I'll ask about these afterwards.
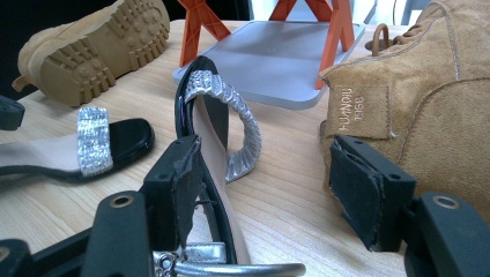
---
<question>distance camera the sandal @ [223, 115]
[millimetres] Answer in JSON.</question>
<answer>{"result_mm": 246}</answer>
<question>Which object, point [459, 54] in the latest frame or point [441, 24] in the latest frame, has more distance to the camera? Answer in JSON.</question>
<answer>{"result": "point [441, 24] in the latest frame"}</answer>
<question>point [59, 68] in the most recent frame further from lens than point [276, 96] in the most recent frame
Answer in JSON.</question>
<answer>{"result": true}</answer>
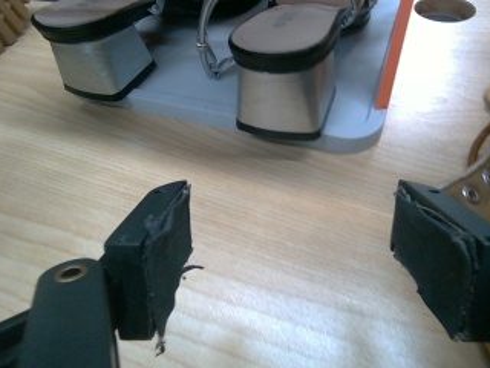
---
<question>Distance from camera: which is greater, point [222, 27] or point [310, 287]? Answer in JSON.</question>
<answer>{"result": "point [222, 27]"}</answer>
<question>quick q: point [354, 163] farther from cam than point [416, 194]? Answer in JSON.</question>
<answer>{"result": true}</answer>
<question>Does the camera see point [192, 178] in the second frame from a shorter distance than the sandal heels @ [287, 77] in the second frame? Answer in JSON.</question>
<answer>{"result": false}</answer>
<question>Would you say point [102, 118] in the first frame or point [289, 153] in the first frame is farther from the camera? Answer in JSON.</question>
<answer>{"result": "point [102, 118] in the first frame"}</answer>
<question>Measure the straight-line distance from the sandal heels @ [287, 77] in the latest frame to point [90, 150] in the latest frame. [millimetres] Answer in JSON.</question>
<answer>{"result_mm": 138}</answer>
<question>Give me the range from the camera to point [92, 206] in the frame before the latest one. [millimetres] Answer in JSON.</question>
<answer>{"result_mm": 241}</answer>
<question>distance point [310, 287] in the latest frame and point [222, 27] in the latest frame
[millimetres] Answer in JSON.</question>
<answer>{"result_mm": 236}</answer>
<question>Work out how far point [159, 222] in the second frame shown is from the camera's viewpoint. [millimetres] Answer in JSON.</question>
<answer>{"result_mm": 76}</answer>
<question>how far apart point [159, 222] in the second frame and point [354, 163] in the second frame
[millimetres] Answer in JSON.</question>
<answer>{"result_mm": 140}</answer>
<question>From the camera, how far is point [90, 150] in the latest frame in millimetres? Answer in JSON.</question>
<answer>{"result_mm": 222}</answer>
